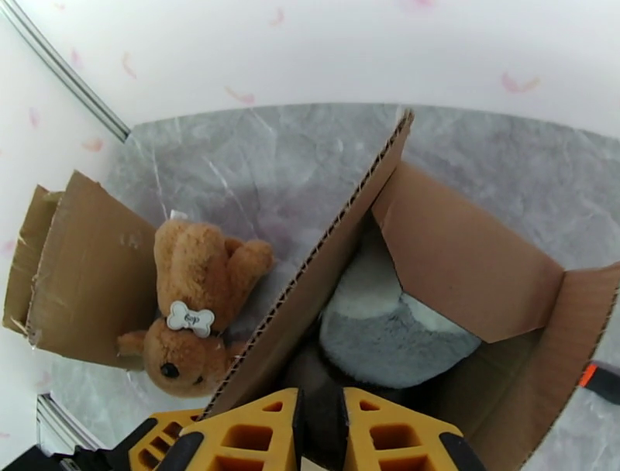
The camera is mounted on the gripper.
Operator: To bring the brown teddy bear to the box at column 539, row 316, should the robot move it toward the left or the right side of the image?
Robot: right
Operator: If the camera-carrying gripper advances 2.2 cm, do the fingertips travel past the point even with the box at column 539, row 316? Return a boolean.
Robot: false
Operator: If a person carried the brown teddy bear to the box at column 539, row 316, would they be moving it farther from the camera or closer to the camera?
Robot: closer
